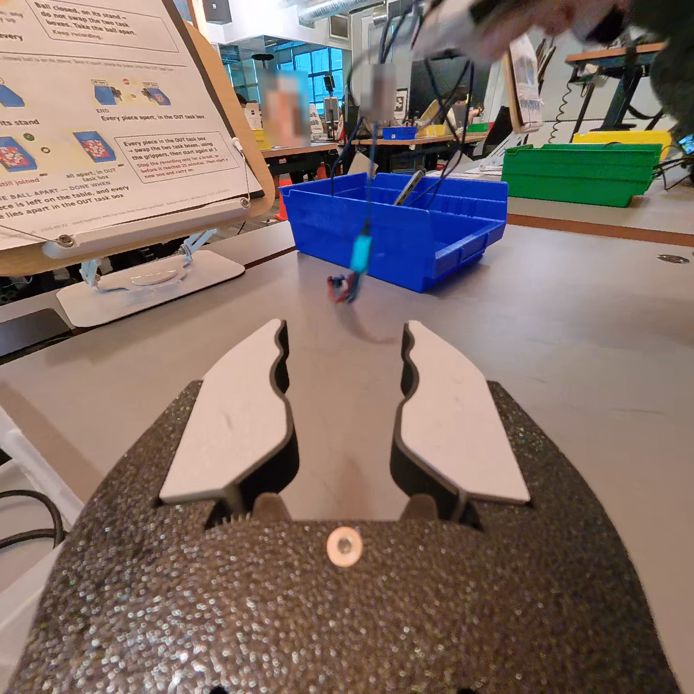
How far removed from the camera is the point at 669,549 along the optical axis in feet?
0.484

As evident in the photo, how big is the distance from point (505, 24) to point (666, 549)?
1.116 ft

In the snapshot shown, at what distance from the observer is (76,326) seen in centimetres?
34.4

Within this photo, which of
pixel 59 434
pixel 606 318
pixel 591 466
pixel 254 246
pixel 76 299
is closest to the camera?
pixel 591 466

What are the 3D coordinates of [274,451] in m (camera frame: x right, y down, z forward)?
(-0.017, 0.025, 0.069)

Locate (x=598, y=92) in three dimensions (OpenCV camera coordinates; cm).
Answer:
(329.0, -332.3, 380.6)

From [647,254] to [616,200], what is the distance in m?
0.269

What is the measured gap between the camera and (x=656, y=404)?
0.221 m

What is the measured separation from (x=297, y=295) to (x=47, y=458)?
276 millimetres

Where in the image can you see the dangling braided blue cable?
[360,251]

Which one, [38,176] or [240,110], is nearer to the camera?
[38,176]

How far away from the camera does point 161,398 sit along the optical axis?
0.811 ft

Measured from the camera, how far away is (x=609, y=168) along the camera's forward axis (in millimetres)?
602

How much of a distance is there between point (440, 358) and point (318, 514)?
0.410 ft

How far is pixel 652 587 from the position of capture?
13.6 cm

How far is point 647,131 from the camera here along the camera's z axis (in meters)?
0.970

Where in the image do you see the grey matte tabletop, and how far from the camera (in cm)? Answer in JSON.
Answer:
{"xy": [563, 356], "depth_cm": 26.8}

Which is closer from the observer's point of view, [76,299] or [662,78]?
[662,78]

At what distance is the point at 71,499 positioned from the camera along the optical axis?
0.515 ft
